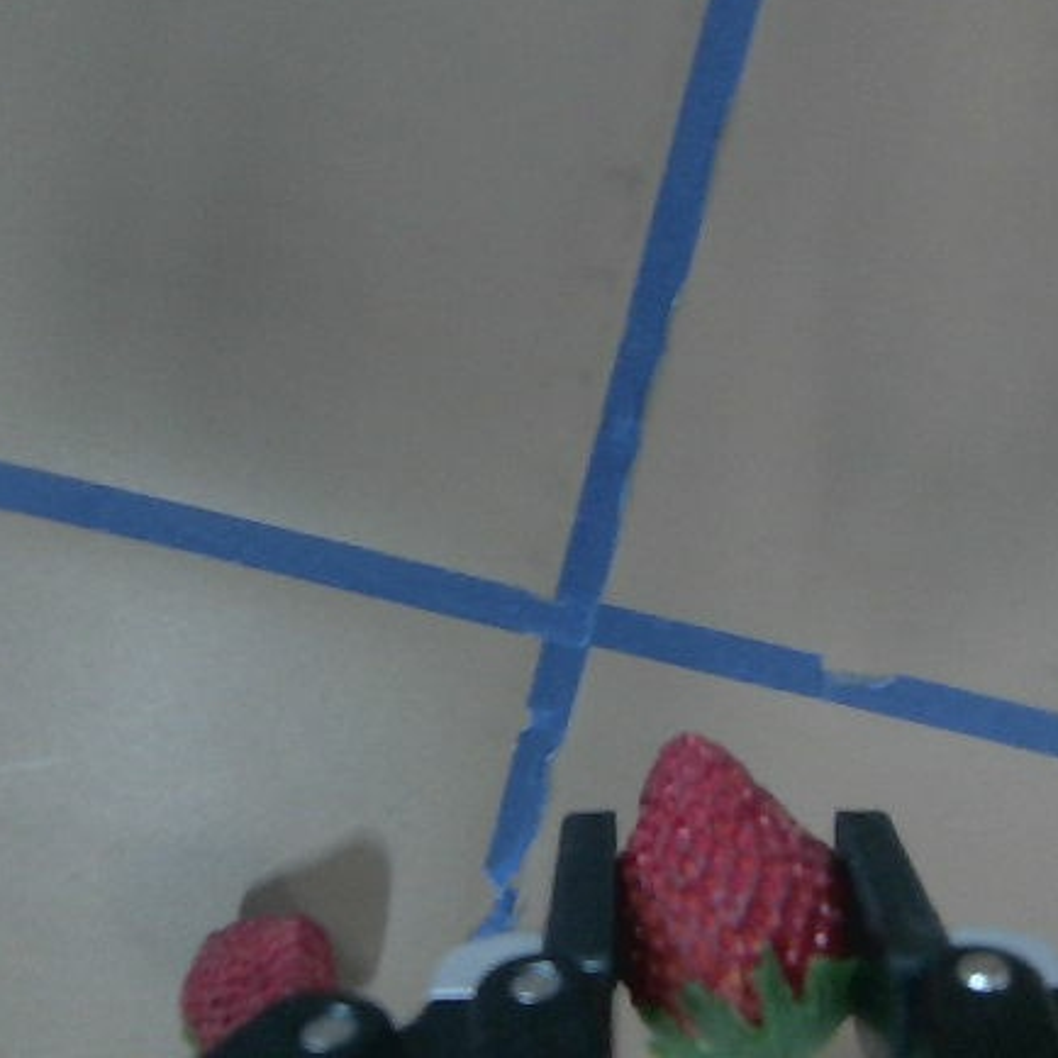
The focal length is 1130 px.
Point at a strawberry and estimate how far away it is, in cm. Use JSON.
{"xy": [254, 961], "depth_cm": 22.4}
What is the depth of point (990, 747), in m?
0.246
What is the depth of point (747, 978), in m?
0.128
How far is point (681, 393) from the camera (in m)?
0.230
